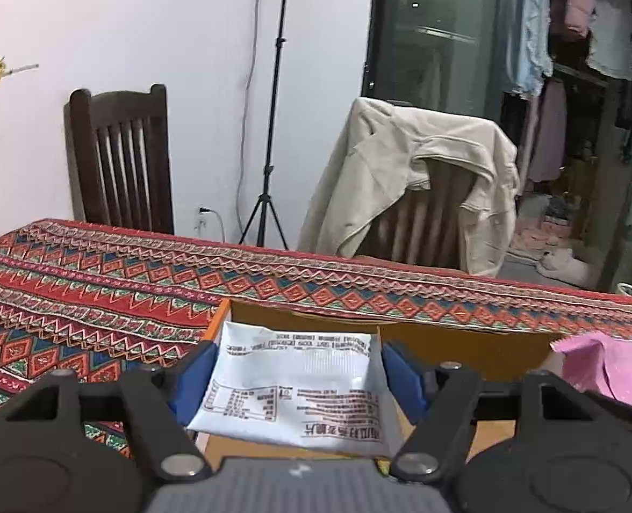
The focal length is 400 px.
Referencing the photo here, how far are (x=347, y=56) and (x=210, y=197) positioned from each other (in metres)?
0.877

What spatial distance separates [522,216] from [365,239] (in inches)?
113.16

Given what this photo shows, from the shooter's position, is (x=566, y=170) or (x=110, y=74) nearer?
(x=110, y=74)

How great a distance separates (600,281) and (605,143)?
177.1 centimetres

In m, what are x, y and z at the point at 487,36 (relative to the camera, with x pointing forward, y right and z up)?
(1.648, 0.861, 1.085)

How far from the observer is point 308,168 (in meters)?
1.793

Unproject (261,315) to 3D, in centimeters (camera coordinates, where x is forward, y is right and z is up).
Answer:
(33.9, -4.6, -5.1)

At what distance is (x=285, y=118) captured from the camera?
1.683 m

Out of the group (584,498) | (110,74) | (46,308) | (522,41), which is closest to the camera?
(584,498)

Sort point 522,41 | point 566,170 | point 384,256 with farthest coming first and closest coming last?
point 566,170
point 522,41
point 384,256

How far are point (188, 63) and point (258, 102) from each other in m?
0.529

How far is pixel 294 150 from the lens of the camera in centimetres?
174.8

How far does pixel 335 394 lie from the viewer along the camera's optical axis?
129 millimetres

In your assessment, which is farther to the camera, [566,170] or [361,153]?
[566,170]

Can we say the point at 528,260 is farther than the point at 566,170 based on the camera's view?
No

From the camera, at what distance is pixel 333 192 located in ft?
3.652

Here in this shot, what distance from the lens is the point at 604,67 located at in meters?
2.134

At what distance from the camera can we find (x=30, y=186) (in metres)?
0.576

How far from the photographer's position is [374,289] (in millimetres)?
535

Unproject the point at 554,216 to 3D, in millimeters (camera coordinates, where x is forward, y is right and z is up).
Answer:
(3394, 2313, 374)

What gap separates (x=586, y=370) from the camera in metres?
0.148

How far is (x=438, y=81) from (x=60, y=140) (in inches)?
68.79

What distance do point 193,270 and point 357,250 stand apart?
2.411ft
